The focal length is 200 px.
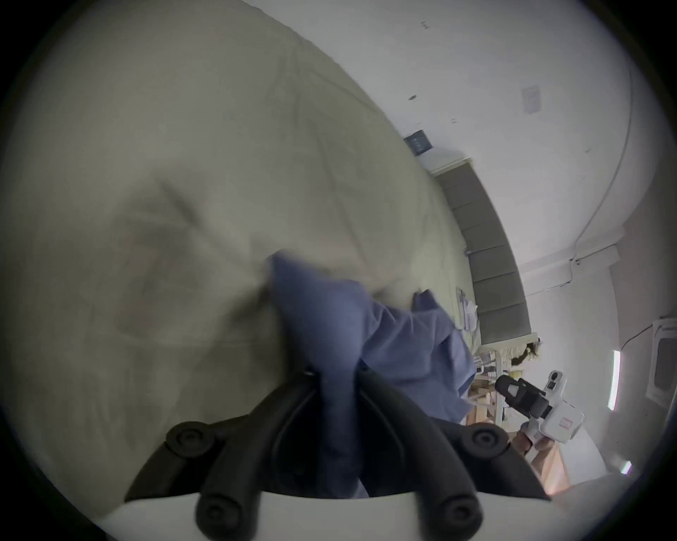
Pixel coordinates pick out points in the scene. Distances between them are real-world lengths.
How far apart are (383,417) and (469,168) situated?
1531mm

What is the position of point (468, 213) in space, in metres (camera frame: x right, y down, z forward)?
(0.771, -0.342, 1.004)

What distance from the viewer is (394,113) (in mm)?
836

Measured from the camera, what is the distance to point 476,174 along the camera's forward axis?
43.43 inches

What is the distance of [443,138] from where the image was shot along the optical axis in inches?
37.60

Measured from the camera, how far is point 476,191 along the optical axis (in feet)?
3.282

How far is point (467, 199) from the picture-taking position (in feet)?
3.387

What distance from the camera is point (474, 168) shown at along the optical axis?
1.099 metres

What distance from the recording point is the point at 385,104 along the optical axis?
0.788 metres

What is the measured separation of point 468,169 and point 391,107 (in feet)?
2.236

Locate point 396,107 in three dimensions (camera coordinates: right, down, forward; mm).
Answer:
(304, -871, 800)

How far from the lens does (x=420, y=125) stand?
0.892 metres

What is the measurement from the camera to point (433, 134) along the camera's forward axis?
0.937 metres

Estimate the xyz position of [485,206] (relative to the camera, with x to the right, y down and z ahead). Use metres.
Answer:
(0.872, -0.383, 0.943)
